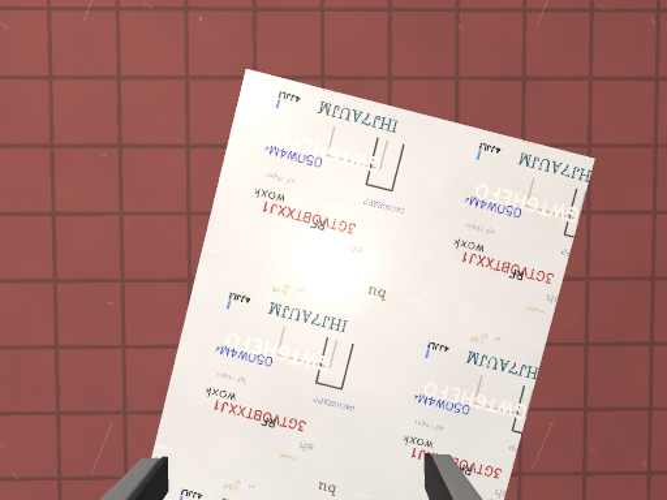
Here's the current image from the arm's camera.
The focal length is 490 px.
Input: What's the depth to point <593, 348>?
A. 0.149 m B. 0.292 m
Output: B.
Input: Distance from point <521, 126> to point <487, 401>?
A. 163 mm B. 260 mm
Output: A.
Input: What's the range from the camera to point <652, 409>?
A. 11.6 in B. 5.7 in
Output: A.
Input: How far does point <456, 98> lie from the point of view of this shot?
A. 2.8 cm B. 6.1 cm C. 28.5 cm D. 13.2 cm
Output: C.
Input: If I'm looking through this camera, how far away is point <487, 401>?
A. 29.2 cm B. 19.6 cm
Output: A.
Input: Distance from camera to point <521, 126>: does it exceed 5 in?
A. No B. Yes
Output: B.
